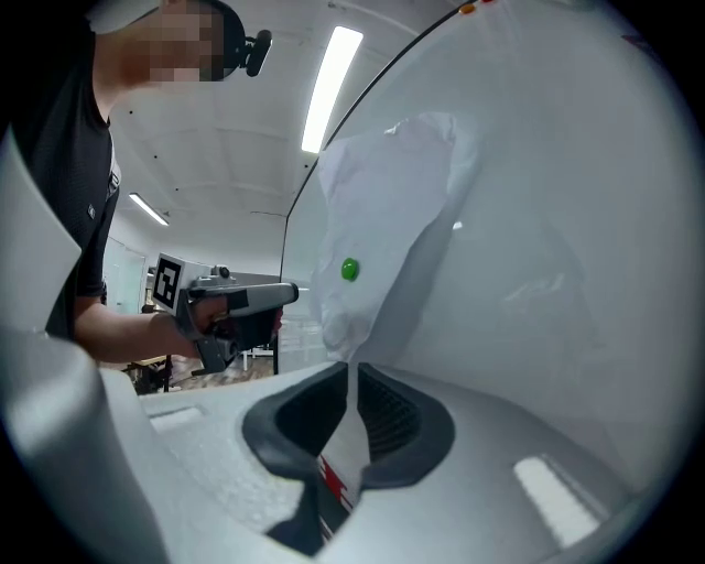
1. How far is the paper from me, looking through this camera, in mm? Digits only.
178
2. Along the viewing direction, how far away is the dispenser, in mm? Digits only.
no dispenser visible
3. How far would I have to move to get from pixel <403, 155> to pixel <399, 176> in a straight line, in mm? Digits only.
25
